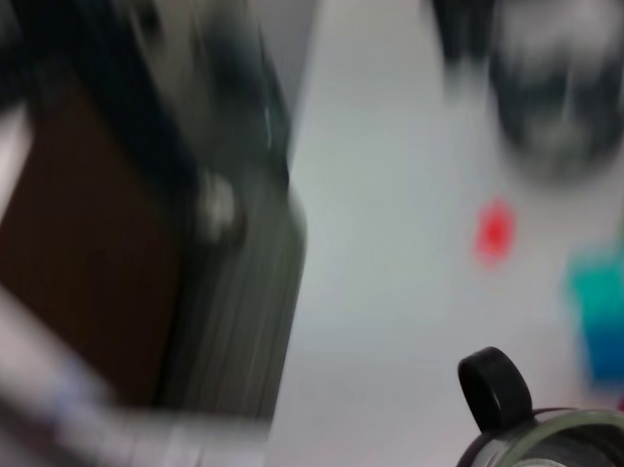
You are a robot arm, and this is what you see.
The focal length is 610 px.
What's the 3D distance the point at (392,218) to the point at (396,37), in meters?
Answer:
0.154 meters.
Is the point at (353,318) further away from the camera than the point at (396,37)? True or false?
Answer:
False.
Any idea how far the point at (353,318) is from the point at (379,32), in meters?
Answer:
0.227 meters.
